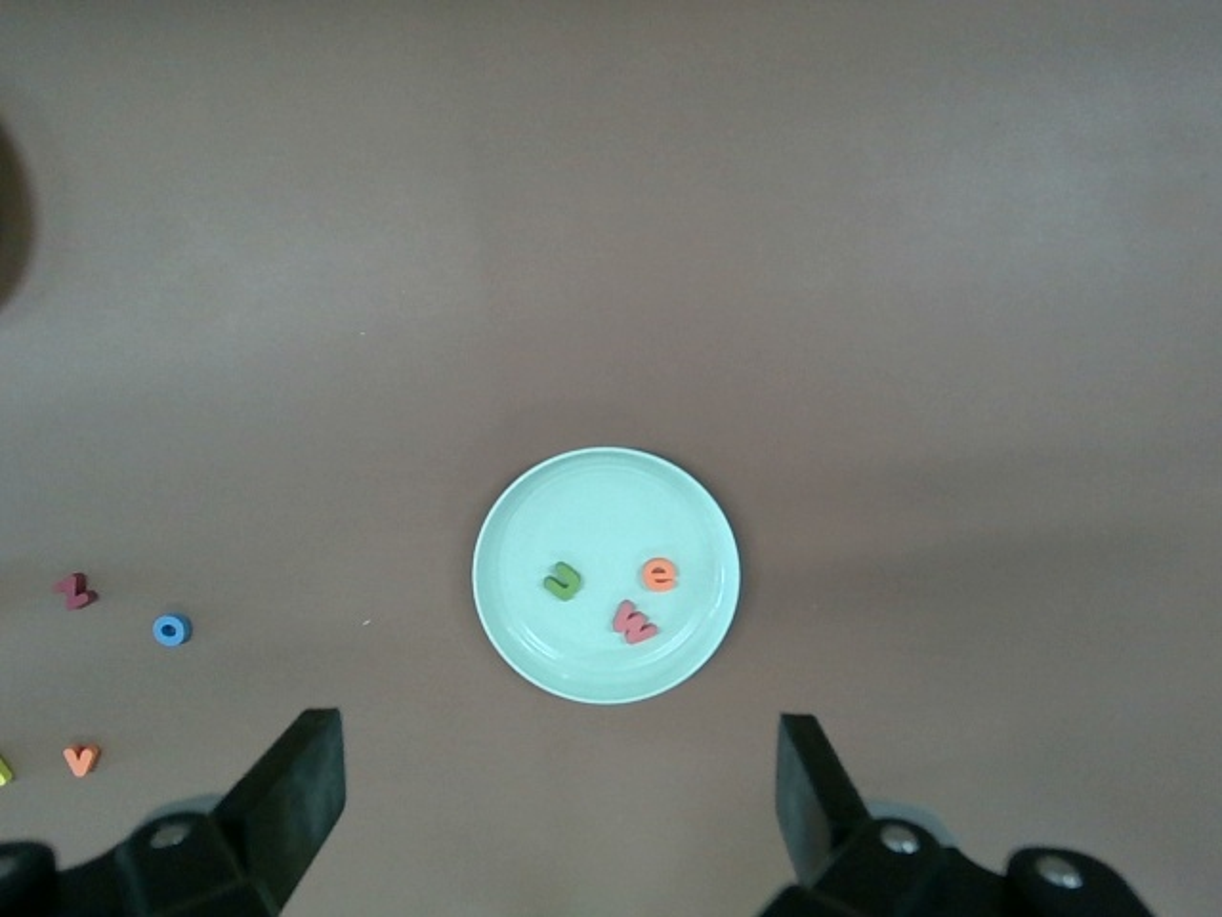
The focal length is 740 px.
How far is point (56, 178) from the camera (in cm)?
52.5
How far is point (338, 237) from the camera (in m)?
0.530
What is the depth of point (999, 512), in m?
0.560
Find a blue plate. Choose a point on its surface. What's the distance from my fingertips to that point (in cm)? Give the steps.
Where the fingertips would meet: at (567, 730), depth ≈ 16.4 cm
Blue plate: at (596, 511), depth ≈ 55.7 cm
Ahead = object depth − fingertip depth = 55.7 − 16.4 = 39.3 cm
Right of the fingertips ≈ -0.4 cm
Down from the fingertips ≈ -2.3 cm
Total distance = √(ahead² + right² + down²) = √(39.3² + (-0.4)² + (-2.3)²) = 39.4 cm
